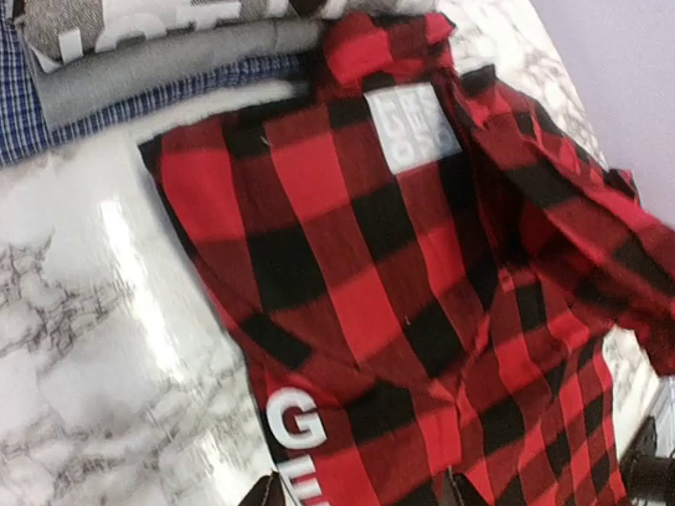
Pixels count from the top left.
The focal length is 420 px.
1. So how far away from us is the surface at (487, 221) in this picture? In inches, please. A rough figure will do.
The surface at (487, 221) sits about 11 inches away.
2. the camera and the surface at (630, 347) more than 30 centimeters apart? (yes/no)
yes
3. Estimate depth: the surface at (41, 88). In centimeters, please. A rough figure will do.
Roughly 15 centimeters.
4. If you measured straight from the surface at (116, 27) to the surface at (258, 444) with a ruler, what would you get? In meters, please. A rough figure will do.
Somewhere around 0.22 meters.
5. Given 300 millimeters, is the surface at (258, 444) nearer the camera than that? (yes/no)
yes
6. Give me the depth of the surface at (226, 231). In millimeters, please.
It's roughly 177 millimeters from the lens.
